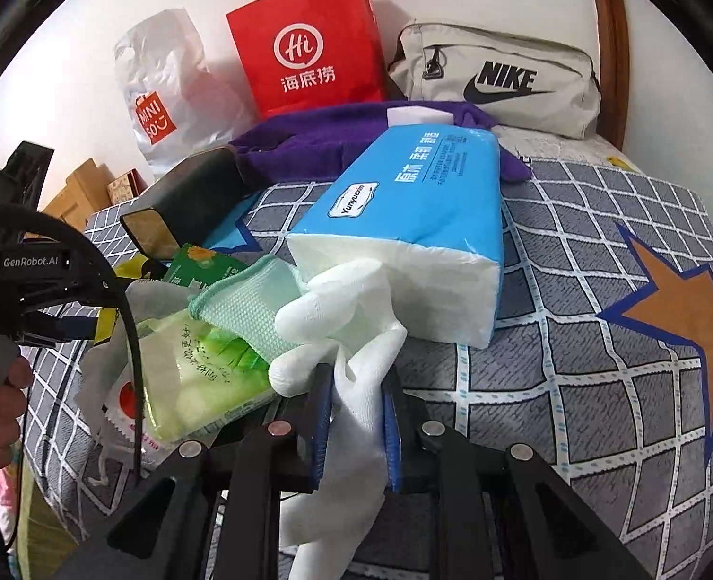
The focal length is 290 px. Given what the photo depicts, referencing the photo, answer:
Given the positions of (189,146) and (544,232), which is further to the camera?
(189,146)

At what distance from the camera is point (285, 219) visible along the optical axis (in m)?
0.23

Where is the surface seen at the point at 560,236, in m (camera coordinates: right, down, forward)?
(0.143, -0.039, 0.166)

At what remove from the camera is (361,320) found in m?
0.11

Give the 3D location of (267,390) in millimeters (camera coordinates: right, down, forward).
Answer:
(-37, 41, 112)

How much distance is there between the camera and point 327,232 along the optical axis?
112 mm

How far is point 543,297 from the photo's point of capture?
0.433 feet

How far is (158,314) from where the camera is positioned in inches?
4.90

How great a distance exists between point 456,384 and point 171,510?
0.11 m

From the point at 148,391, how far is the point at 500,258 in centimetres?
15.0

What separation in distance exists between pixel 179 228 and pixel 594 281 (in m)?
0.31

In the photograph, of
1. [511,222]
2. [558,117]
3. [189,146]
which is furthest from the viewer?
[189,146]

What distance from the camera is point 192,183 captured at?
0.717ft

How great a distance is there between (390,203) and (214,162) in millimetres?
217

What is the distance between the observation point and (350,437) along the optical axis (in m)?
0.09

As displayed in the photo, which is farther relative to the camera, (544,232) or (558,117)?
(558,117)

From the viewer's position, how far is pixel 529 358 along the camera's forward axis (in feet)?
0.37

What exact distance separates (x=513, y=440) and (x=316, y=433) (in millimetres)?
77

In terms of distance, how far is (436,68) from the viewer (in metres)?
0.33

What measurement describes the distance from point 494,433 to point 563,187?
0.23m

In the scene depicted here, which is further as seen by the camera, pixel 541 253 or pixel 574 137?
pixel 574 137

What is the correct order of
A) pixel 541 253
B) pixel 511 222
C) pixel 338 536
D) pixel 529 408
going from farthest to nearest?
pixel 511 222 > pixel 541 253 > pixel 529 408 > pixel 338 536

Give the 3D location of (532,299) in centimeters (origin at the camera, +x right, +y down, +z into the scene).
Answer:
(9.2, 0.4, 13.2)
